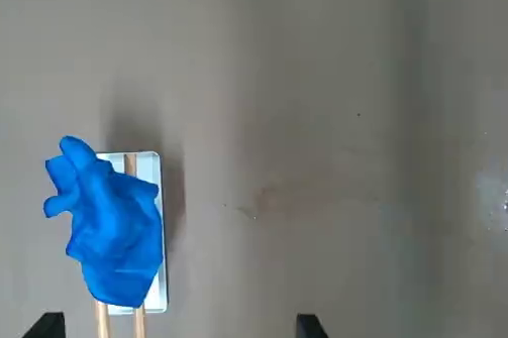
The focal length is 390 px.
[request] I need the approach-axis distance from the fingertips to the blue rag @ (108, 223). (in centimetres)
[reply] around 24.1 cm
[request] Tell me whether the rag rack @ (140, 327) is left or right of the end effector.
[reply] left
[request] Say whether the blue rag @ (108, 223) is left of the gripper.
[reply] yep
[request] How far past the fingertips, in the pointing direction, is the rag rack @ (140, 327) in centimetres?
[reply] around 37.0 cm
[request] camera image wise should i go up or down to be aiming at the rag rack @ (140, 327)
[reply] down
